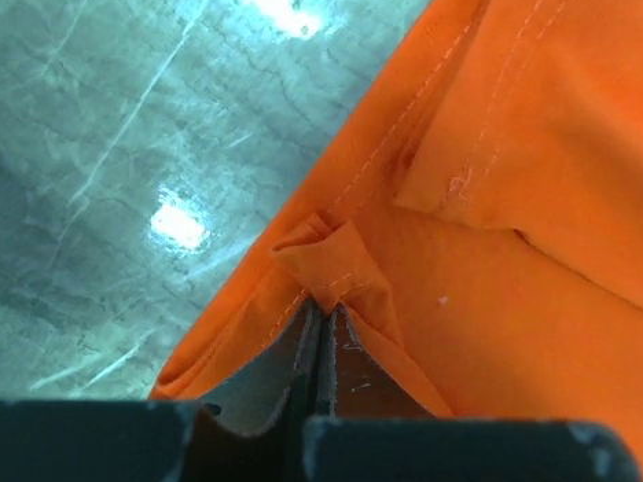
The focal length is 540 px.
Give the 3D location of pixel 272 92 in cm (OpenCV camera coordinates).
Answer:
(-1.2, -3.8, 13.8)

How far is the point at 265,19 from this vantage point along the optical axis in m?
0.13

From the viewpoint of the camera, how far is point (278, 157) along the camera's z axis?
143 millimetres

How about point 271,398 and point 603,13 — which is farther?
point 603,13

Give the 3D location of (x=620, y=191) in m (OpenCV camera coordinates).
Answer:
(0.082, -0.014, 0.143)

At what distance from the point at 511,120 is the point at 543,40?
0.02m

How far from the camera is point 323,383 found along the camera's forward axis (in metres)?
0.09

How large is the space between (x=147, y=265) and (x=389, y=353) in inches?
2.83

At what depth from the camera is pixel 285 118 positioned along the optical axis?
140mm

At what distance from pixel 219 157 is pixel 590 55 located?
3.94 inches

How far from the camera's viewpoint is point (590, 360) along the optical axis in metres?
0.16

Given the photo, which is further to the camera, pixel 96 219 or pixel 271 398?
pixel 96 219

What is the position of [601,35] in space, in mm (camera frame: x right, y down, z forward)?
(72, -53, 135)

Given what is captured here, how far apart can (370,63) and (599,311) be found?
99 mm

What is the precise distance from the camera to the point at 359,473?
31 mm

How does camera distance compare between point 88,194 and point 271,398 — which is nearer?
point 271,398

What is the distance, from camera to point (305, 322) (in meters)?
0.12

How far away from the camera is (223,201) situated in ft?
0.48

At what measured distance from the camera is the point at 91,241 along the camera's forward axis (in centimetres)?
14.8

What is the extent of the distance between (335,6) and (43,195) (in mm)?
90

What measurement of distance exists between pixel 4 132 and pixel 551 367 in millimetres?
166
